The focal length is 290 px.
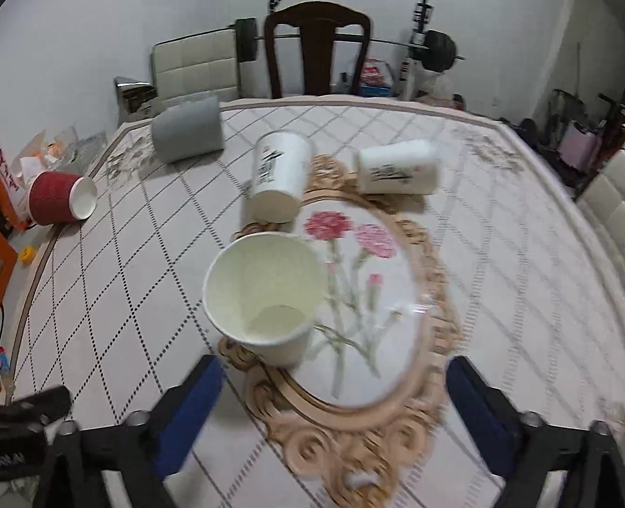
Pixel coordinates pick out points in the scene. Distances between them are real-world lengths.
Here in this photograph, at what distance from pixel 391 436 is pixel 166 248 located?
288 millimetres

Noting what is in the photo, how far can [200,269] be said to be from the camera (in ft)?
0.90

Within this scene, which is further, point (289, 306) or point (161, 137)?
point (161, 137)

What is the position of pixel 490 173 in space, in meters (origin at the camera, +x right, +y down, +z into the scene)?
(0.295, -0.143, 0.402)

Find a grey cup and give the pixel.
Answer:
[189,130]

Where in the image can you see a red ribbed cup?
[59,195]

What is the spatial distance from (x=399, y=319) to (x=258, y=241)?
0.469 ft

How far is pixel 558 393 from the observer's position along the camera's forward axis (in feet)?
0.60

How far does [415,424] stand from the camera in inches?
7.29

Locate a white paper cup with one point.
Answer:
(266, 297)

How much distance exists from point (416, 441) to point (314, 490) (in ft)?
0.29

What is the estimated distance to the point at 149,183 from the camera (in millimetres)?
367

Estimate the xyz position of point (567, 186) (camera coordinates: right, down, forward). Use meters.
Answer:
(2.301, -0.696, 1.789)

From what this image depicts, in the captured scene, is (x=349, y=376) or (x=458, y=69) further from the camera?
(x=458, y=69)

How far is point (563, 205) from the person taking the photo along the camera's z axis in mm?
371

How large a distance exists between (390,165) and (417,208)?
6.8cm

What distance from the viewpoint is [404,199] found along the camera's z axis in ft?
1.12

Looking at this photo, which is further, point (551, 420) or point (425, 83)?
point (425, 83)

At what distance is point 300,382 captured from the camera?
209 mm

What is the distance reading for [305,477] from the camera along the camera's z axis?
0.531 feet
